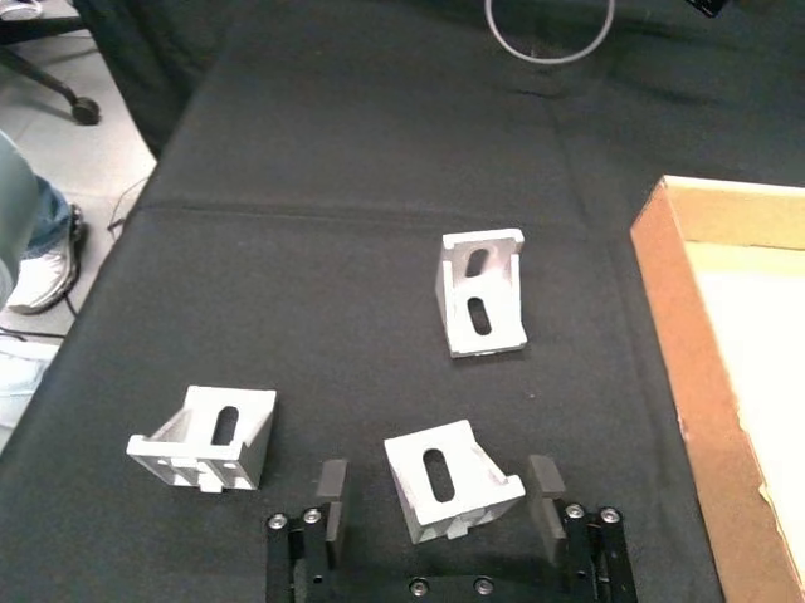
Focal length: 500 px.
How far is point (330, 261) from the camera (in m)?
0.253
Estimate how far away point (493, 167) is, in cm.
30.1
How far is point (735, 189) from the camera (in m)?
0.248
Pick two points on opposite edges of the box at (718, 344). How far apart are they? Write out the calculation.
Real span ≈ 17.8 cm
Edges: (718, 181), (718, 568)
Span in the image = 568 − 181 = 387 px
